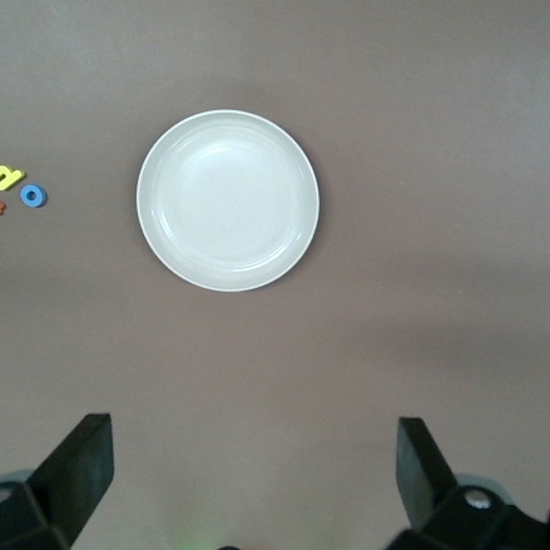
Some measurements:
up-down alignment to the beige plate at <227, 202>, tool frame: Up: 70 mm.
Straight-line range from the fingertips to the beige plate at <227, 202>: 406 mm.
